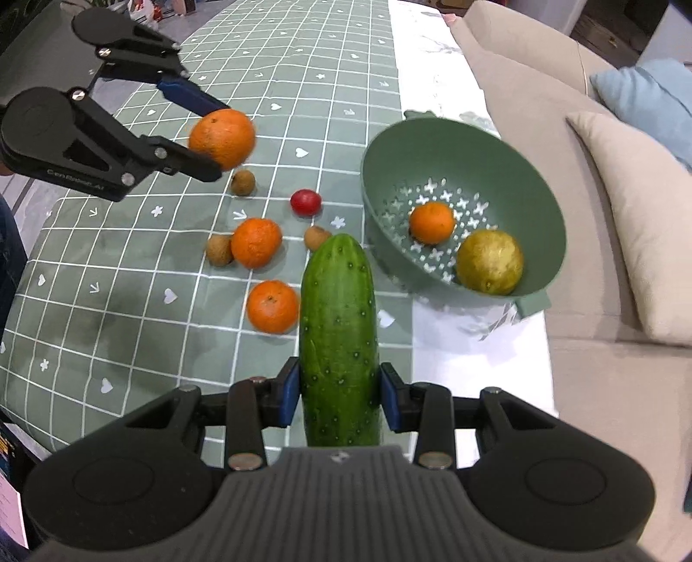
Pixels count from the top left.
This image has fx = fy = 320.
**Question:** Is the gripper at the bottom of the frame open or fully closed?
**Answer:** Partly open, around an object

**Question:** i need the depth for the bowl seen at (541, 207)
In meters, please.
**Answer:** 0.270

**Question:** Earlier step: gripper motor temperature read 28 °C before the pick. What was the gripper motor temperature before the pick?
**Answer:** It was 28 °C before the pick.

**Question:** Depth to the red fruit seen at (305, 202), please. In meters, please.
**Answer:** 0.299

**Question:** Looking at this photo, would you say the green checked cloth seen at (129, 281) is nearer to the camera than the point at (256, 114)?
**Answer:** Yes

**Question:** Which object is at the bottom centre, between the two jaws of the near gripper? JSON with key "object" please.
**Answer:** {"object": "cucumber"}

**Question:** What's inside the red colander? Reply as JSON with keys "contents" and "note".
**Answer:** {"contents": ["small orange fruit", "round yellow-green fruit"], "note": "the colander is green, not red"}

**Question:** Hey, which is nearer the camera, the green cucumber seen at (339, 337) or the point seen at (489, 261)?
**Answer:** green cucumber

